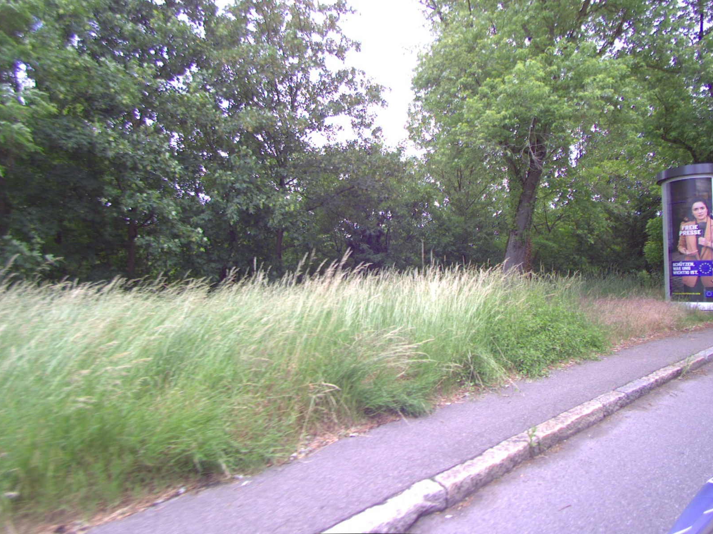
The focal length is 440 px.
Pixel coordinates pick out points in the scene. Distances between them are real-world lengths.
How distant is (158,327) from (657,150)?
19.7 meters

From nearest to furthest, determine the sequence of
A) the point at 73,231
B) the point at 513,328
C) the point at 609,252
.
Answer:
the point at 513,328, the point at 73,231, the point at 609,252

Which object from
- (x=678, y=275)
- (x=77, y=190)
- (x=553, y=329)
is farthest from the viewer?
(x=678, y=275)

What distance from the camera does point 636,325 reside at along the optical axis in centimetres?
857

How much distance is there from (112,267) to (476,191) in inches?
958

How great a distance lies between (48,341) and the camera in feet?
14.0

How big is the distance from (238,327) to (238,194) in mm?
7755

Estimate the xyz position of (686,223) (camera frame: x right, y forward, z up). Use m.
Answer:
(9.26, 12.16, 1.18)

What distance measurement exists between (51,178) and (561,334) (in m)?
12.2

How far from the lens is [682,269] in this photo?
12250mm

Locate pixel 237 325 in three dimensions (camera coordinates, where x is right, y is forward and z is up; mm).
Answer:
(-1352, 5068, -636)

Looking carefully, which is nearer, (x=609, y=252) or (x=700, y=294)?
(x=700, y=294)

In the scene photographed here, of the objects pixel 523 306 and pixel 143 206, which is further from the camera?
pixel 143 206

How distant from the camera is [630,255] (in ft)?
73.1

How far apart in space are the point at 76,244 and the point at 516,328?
12.5 meters

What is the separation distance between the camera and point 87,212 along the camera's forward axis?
37.7 ft

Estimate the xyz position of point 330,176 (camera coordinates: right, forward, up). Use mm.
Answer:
(-1195, 20418, 4014)

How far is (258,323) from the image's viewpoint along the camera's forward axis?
199 inches

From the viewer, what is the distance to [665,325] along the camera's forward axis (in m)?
9.28

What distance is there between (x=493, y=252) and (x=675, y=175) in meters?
11.0

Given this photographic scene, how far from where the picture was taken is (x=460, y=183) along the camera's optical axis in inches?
1132

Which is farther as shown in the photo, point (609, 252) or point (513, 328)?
point (609, 252)

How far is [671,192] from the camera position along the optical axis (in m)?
12.5
